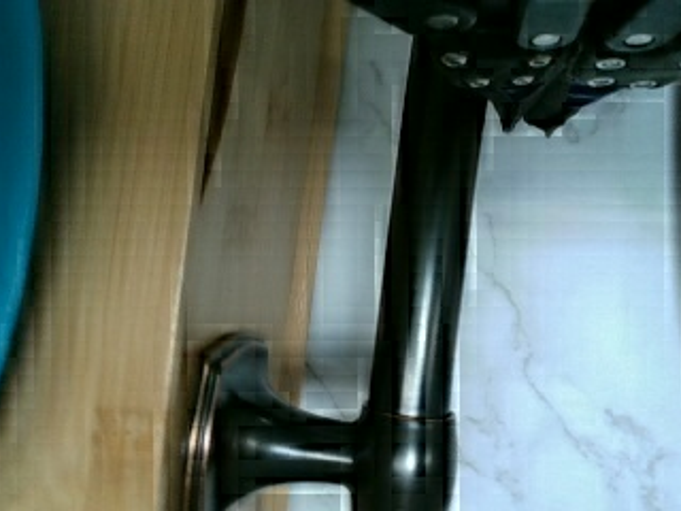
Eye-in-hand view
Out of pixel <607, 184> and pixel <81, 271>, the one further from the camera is pixel <607, 184>.
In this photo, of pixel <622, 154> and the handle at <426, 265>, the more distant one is pixel <622, 154>.
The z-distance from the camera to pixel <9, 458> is 12.7 cm.
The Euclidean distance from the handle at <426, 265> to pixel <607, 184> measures 13.0 cm.
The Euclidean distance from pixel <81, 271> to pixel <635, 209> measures 18.7 cm.
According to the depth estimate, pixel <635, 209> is 23.1 cm from the camera.
